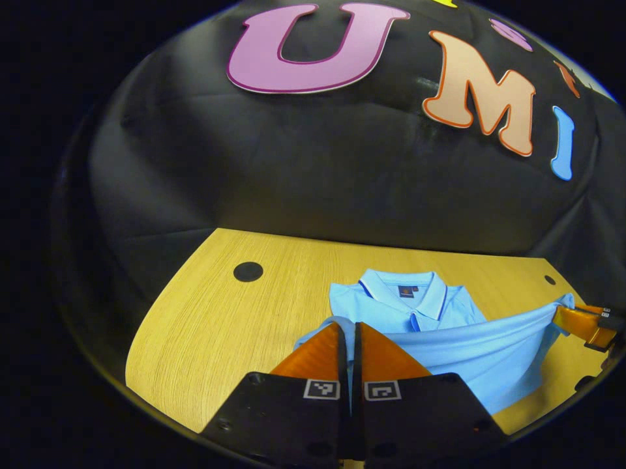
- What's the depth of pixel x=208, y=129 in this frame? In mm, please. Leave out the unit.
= 318
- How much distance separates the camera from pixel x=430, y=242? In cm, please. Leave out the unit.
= 40.9
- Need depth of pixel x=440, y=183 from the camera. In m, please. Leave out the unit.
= 0.339
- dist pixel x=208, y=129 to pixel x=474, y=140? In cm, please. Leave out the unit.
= 51.2
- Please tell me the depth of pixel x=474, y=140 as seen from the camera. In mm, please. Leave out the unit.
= 274
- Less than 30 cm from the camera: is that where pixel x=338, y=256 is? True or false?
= False
